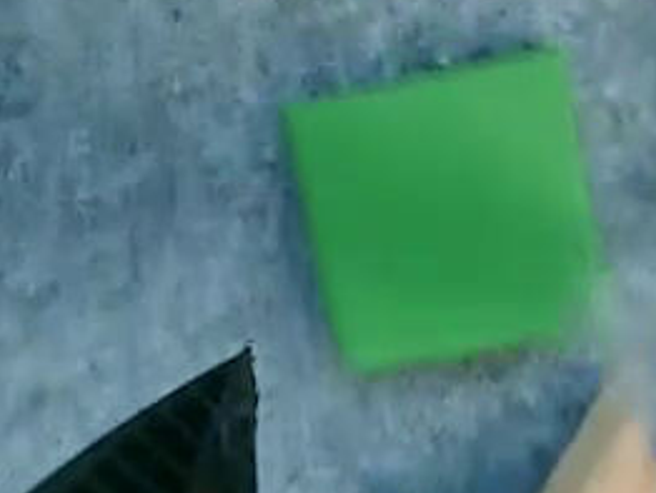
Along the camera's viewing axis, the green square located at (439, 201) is 5.5 inches out.
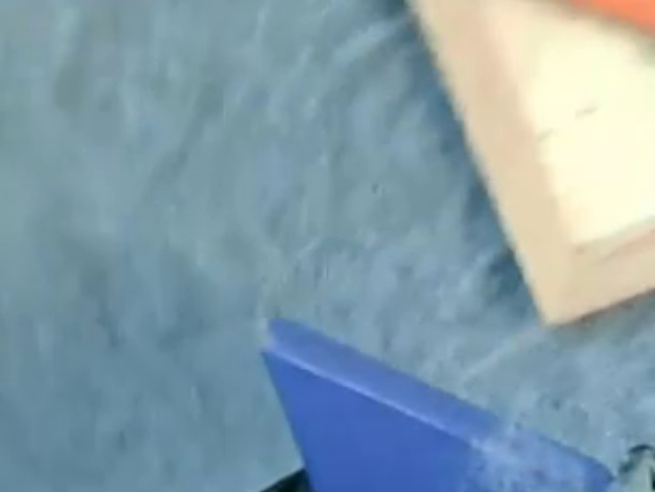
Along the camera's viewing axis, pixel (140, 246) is 7.6 inches out.
